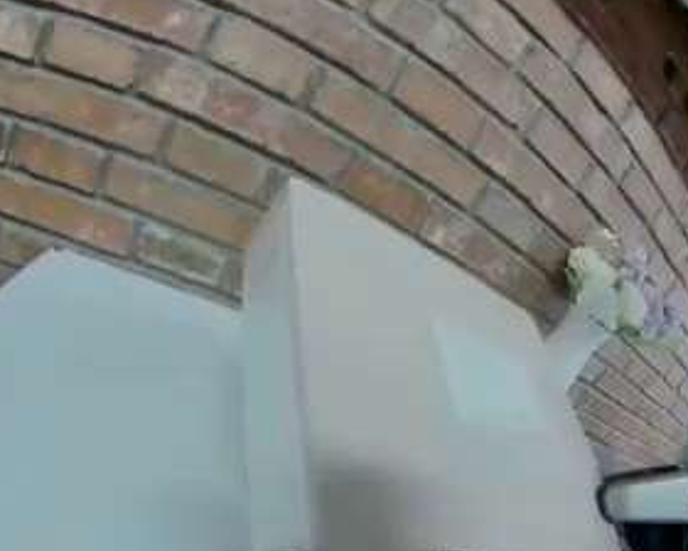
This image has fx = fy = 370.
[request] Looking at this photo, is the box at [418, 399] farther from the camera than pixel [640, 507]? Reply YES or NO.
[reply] NO
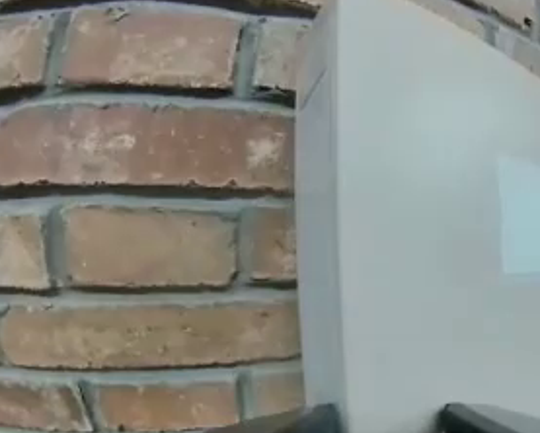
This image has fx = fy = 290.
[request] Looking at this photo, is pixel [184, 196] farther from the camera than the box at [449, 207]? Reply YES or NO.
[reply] YES
